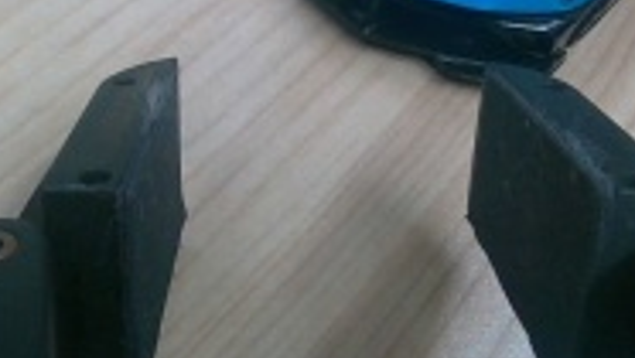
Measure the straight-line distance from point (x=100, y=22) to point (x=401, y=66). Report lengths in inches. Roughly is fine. 2 in
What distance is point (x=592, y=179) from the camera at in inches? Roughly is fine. 3 in
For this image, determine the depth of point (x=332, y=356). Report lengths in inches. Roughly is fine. 4 in
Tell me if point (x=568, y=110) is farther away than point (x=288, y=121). no
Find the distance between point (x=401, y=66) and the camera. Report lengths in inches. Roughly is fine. 5 in
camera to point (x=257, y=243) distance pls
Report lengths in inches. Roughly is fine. 4 in
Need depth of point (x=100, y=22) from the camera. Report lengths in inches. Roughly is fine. 5 in
